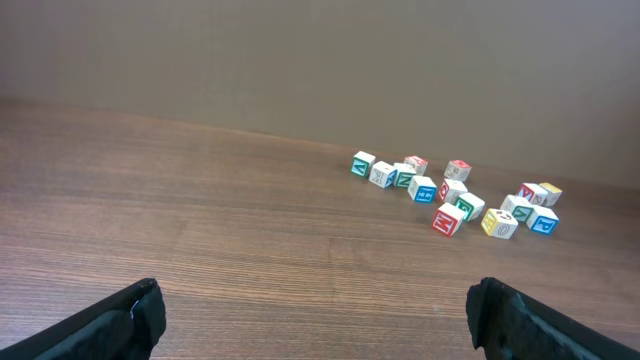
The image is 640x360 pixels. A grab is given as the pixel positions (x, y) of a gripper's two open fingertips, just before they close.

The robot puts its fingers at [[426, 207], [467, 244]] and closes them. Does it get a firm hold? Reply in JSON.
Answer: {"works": true}

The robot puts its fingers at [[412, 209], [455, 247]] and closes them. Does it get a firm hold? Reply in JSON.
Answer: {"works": false, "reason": "slips"}

